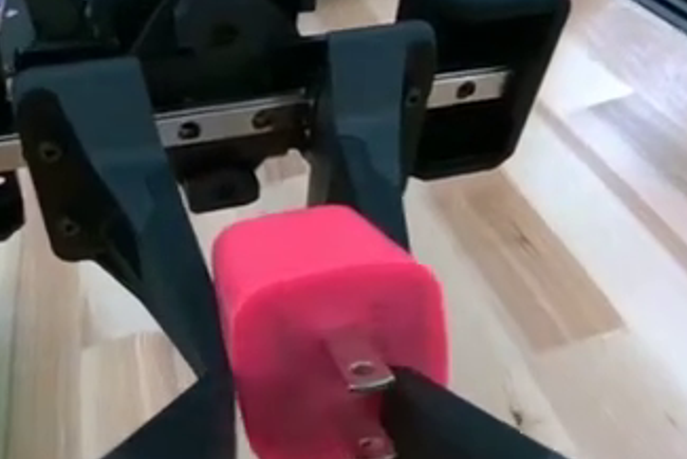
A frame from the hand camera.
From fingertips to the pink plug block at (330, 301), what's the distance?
0.7 inches
